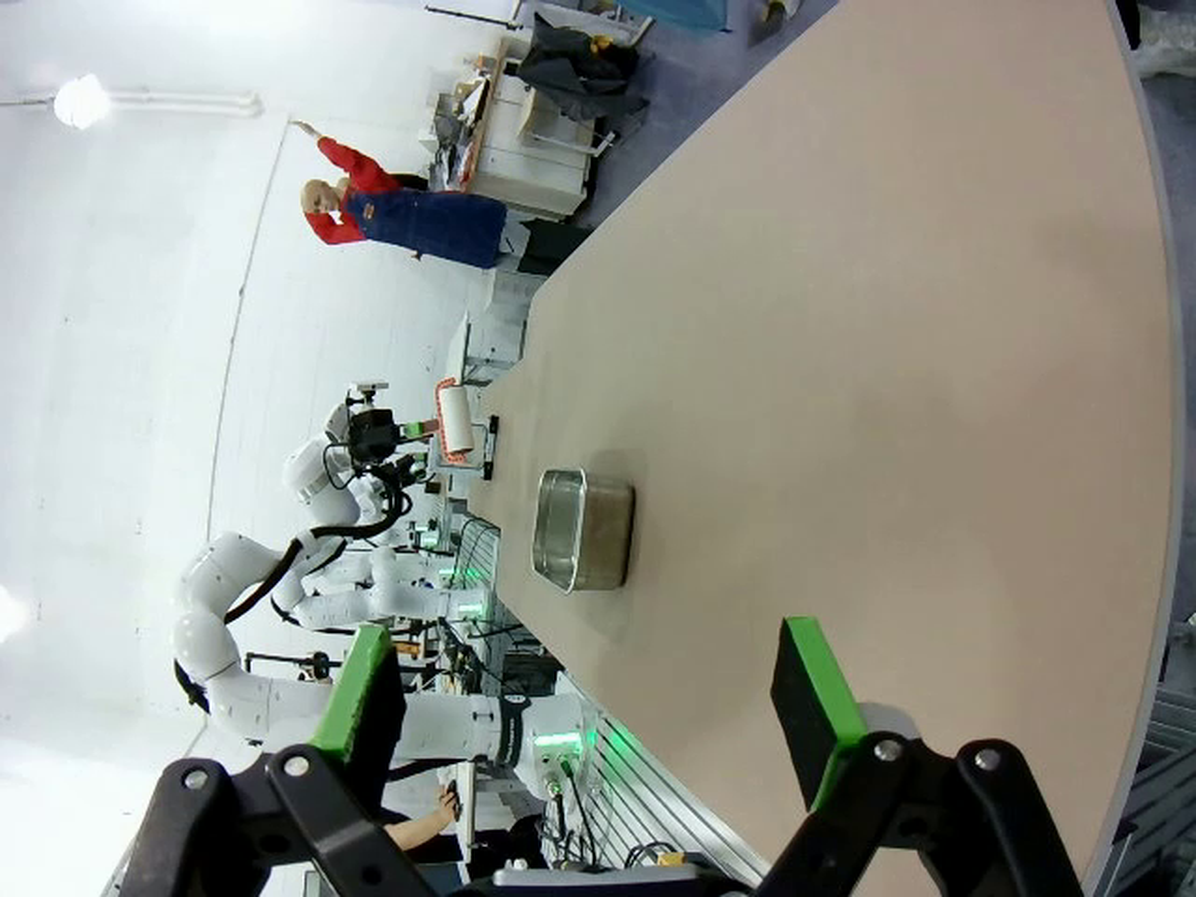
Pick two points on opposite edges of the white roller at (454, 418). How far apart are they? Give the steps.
Physical span: about 9.9 cm
Opposite edges: (450, 388), (459, 451)
Span in pixels = sqrt((459 - 450)^2 + (451 - 388)^2) = 64 px
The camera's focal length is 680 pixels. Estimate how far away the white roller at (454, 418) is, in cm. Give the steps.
Depth = focal length * physical span / span in pixels = 680 * 9.9 / 64 = 105.2 cm
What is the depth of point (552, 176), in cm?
419.3
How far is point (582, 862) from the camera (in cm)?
100.3
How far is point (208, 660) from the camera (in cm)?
88.7
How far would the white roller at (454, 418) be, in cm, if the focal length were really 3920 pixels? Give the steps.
Depth = focal length * physical span / span in pixels = 3920 * 9.9 / 64 = 606.4 cm
